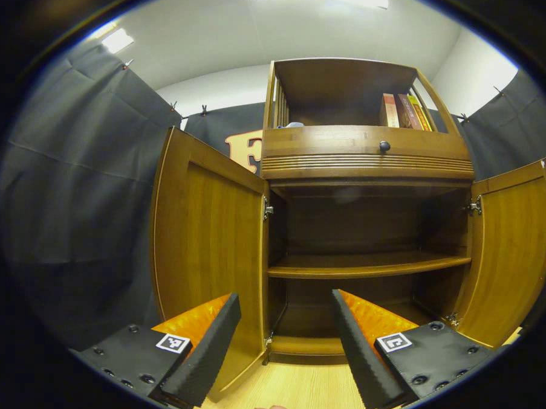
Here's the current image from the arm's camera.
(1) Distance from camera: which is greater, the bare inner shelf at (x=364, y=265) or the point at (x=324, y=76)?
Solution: The point at (x=324, y=76).
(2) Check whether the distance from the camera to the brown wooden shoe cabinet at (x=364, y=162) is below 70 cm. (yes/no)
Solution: Yes.
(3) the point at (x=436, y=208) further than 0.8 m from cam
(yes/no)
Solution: No.
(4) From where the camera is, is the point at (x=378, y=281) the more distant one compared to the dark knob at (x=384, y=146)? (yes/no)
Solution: Yes.
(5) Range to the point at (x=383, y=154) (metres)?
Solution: 0.373 m.
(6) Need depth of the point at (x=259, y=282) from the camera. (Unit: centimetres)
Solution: 36.5 cm.
